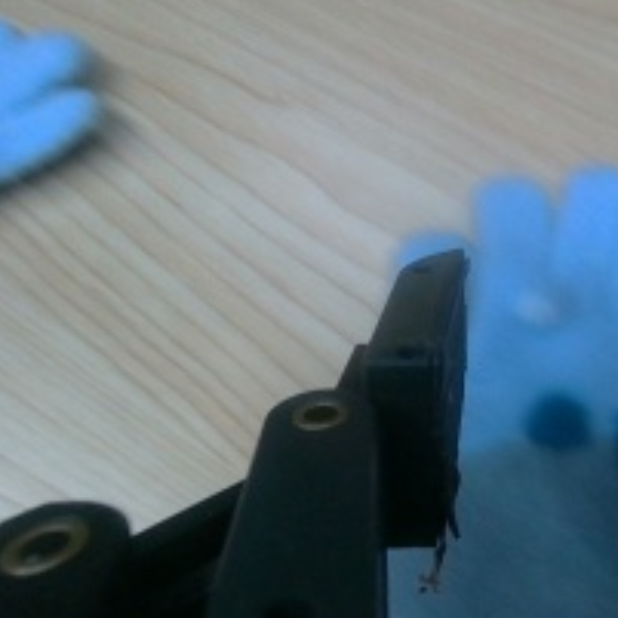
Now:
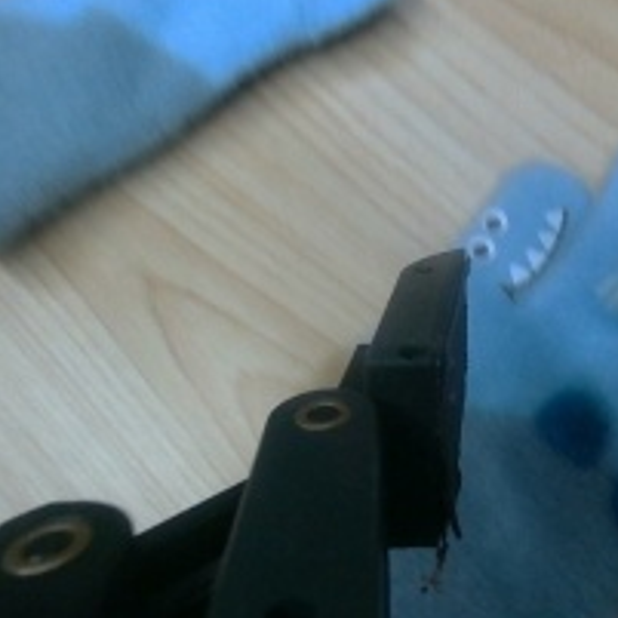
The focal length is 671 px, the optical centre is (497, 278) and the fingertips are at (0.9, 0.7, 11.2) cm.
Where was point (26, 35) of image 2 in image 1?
out of view
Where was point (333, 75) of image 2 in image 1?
[36, 202]
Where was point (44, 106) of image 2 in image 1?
out of view
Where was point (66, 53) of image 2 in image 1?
out of view
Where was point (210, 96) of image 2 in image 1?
out of view
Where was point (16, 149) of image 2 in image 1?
out of view
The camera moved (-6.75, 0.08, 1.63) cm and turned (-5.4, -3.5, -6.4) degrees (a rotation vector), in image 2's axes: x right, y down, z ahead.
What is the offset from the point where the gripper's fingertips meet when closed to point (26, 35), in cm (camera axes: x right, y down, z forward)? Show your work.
Match in image 1: out of view, so can't triangulate
Depth by eye ≈ 15.2 cm
Right of the camera ≈ -10.8 cm
Down from the camera ≈ -5.6 cm
Offset = (right, down, depth) - fingertips = (-10.8, -5.6, 15.2) - (0.9, 0.7, 11.2) = (-11.7, -6.3, 4.0) cm
Would closing now pinch that exact spot? no
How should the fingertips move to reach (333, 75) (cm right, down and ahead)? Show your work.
Match in image 1: (36, 202)
Lens distortion: small
With the camera's turn undone = (36, 202) rotated by (5.4, 3.5, 6.4) degrees = (101, 93)
Shift in x = 101 - 333 = -232 px
Pixels from centre = 101 - 497 = -396 px
Depth = (focal length × move right - pixels from centre × move ahead) / shift = (671 × (-6.75) - (-396) × 1.63) / (-232) = (-4529.25 - (-645.48)) / (-232) = -3883.77 / (-232) = 16.7 cm
Right of the camera = (x - centre x) × depth / focal length = (333 - 497) × 16.7 / 671 = -4.1 cm
Down from the camera = (y - centre y) × depth / focal length = (75 - 278) × 16.7 / 671 = -5.1 cm
Offset = (right, down, depth) - fingertips = (-4.1, -5.1, 16.7) - (0.9, 0.7, 11.2) = (-5.0, -5.8, 5.5) cm
Would closing now pinch that exact spot? no
